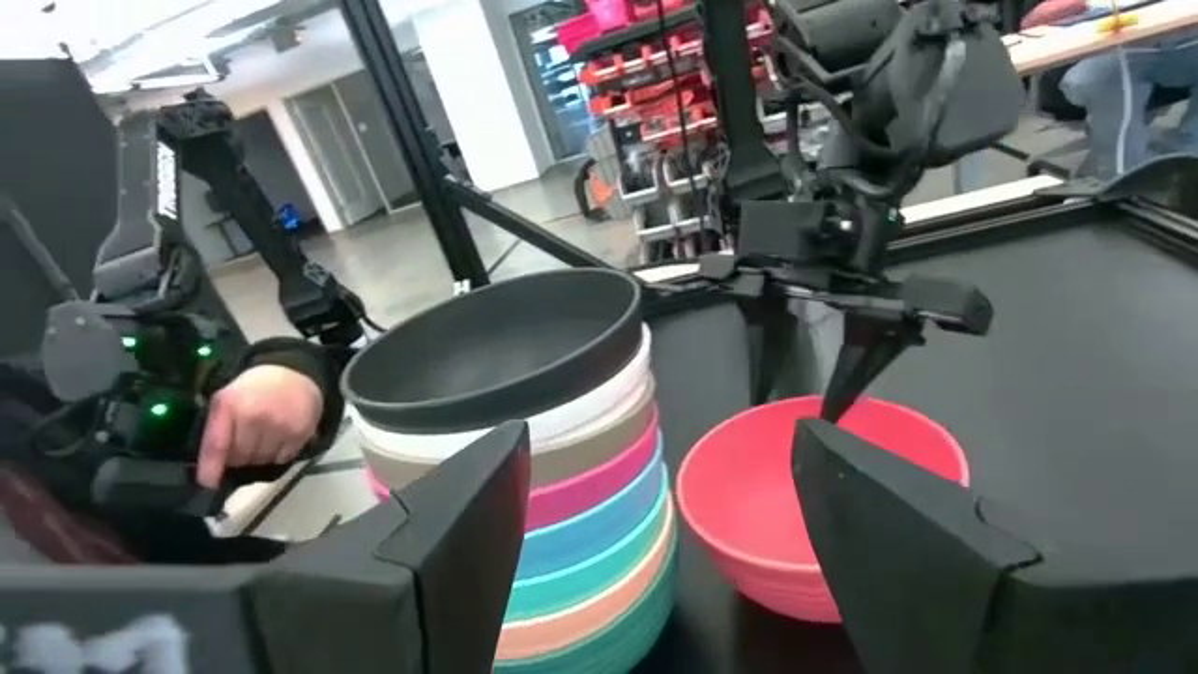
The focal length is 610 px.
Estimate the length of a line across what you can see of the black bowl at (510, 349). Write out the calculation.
Actual size ≈ 12.6 cm
Edges: (352, 404), (639, 308)
Size in pixels = √((639 - 352)² + (404 - 308)²) = 303 px
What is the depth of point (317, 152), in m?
5.009
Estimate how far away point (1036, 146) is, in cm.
318.9
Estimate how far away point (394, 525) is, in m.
0.066
